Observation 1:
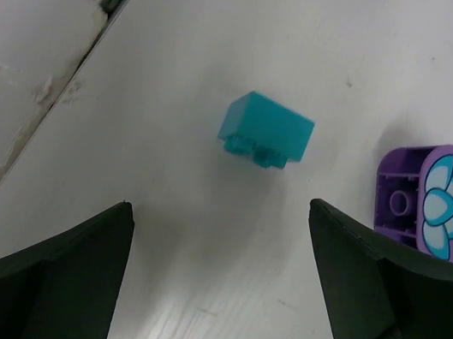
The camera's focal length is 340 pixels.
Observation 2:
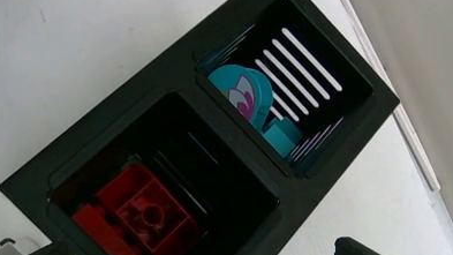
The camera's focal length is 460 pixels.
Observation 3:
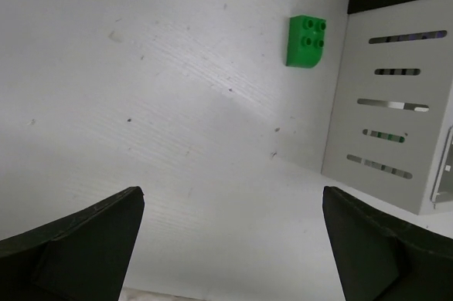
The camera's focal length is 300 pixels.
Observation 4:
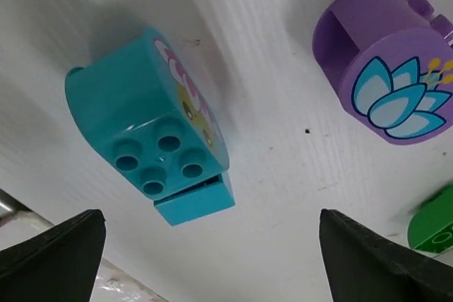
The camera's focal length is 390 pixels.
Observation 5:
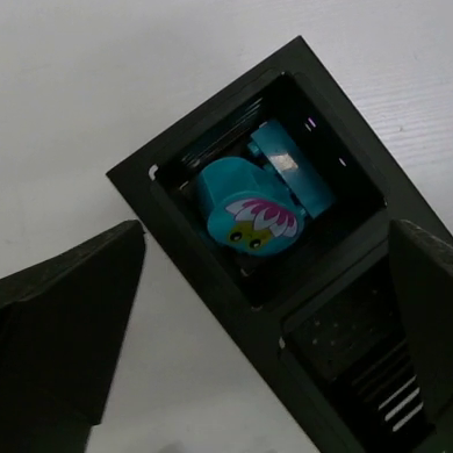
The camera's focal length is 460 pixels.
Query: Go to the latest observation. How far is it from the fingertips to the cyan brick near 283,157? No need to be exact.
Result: 0.12 m
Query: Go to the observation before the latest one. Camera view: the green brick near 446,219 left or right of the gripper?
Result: right
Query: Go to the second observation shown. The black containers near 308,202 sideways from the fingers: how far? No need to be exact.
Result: right: 0.05 m
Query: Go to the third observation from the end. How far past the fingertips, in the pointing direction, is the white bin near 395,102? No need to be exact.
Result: 0.14 m
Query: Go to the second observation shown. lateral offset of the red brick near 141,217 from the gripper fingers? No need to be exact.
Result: left: 0.04 m
